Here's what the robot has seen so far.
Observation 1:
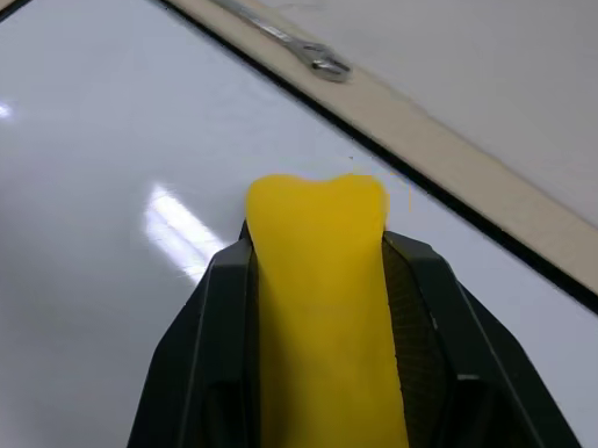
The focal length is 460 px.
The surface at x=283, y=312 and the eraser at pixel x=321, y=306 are 0.7 cm apart.
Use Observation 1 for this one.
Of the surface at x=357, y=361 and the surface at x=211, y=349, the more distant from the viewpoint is the surface at x=357, y=361.
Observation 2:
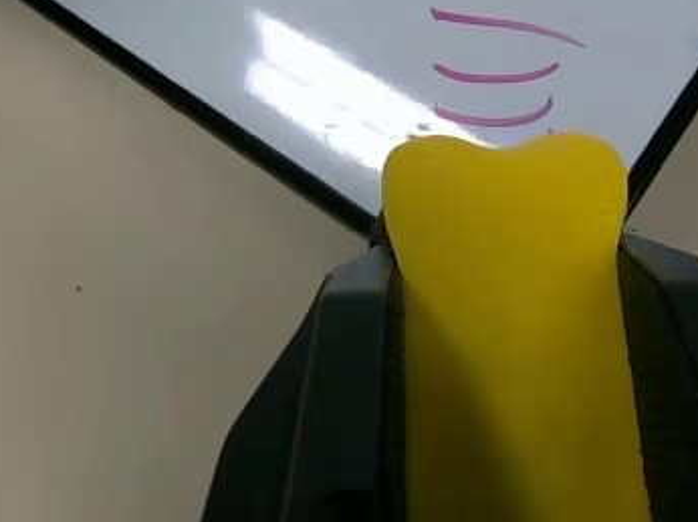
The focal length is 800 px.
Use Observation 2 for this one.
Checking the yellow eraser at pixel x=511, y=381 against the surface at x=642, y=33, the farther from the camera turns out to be the surface at x=642, y=33.
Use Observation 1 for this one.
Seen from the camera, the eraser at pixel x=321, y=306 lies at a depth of 9.0 cm.
